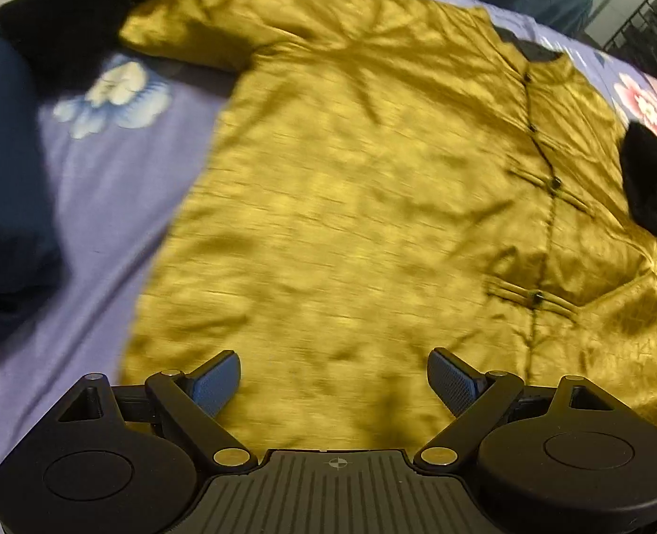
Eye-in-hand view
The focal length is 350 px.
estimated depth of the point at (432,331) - 193 mm
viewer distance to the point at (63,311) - 183 mm
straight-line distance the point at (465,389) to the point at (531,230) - 167 mm
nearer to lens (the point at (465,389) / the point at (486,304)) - the point at (465,389)
